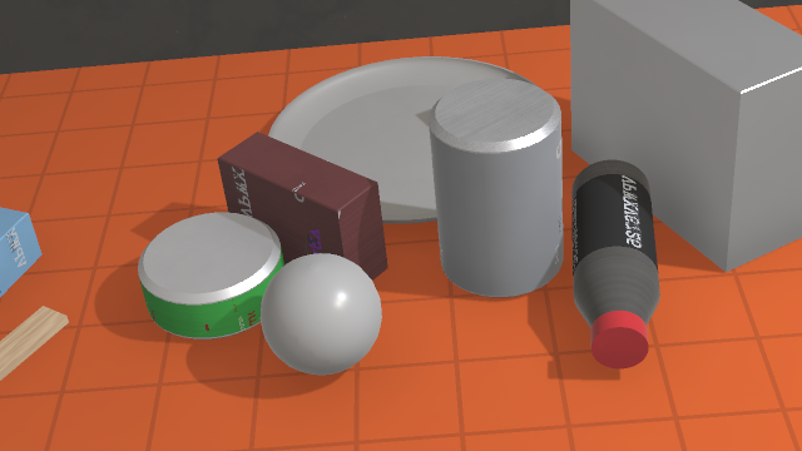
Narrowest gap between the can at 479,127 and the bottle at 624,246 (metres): 0.005
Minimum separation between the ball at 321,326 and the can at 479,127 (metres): 0.057
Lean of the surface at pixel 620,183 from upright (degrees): 78
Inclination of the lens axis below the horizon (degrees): 37
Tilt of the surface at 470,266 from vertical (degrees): 0
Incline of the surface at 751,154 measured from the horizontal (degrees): 90
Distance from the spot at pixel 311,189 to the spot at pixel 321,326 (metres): 0.103
